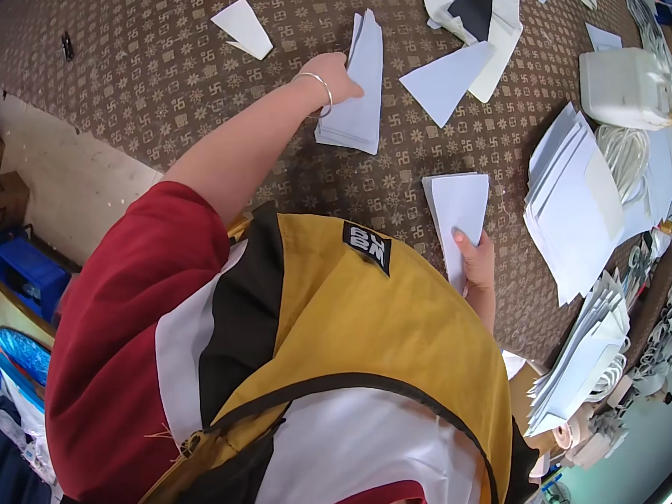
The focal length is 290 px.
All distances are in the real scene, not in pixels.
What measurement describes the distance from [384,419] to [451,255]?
0.361m

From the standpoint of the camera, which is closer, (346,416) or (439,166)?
(346,416)

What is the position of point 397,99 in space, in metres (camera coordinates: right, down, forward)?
(0.104, -0.253, 0.414)

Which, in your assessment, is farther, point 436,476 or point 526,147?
point 526,147

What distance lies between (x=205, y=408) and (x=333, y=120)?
382 mm

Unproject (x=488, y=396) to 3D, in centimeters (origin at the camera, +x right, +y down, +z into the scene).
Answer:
(12.8, 12.0, 18.9)

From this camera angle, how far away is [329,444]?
0.126 m

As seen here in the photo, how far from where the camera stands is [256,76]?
0.372 m

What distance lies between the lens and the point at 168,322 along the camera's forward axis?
11.5cm

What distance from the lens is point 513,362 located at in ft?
4.845

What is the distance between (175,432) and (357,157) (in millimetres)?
429

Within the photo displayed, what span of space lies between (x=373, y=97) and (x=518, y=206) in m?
0.372

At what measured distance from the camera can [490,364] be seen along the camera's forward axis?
21.0cm

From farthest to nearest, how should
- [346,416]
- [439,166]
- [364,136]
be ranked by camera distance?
1. [439,166]
2. [364,136]
3. [346,416]

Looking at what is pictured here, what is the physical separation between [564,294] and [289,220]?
789 millimetres

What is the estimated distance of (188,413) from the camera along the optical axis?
0.097 m

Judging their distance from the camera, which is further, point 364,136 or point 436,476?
point 364,136

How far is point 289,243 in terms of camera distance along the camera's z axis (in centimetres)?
19.6

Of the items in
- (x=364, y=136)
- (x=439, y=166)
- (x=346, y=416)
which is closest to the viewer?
(x=346, y=416)

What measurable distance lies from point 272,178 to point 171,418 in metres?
0.391

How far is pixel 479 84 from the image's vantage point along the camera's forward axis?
414 millimetres

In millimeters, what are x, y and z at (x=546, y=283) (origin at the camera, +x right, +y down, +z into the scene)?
(547, 81, 587)

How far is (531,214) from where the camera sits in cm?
45.9
